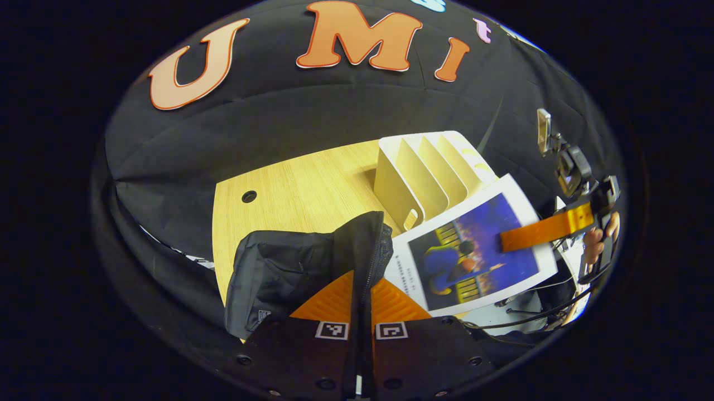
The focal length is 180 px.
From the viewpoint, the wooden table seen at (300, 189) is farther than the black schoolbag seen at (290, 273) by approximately 23.6 centimeters.
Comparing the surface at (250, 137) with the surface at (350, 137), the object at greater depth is the surface at (350, 137).
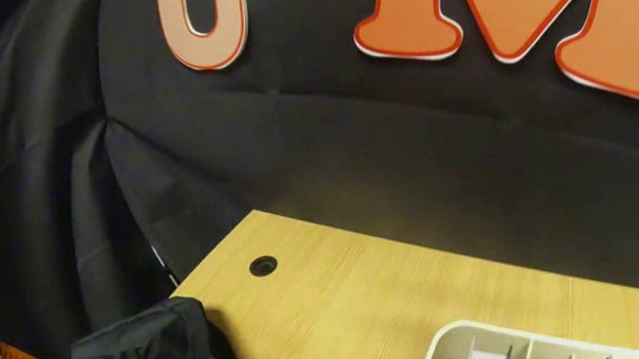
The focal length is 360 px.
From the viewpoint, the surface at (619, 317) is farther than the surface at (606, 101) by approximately 9.3 centimeters.
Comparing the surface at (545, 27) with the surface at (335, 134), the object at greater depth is the surface at (335, 134).
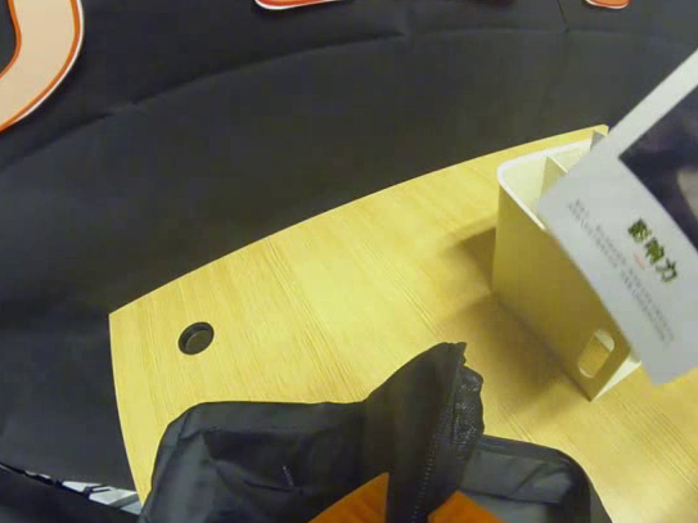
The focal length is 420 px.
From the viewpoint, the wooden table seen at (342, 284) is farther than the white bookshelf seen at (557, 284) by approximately 19.0 centimeters.
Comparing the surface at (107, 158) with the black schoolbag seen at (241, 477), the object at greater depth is the surface at (107, 158).
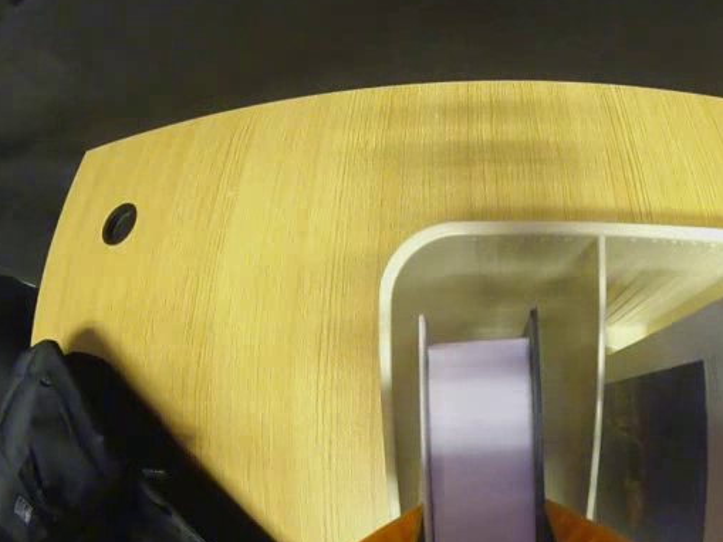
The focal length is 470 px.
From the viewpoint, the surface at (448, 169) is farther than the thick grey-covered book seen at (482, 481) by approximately 26.6 centimeters.
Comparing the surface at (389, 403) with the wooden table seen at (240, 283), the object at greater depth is the wooden table seen at (240, 283).
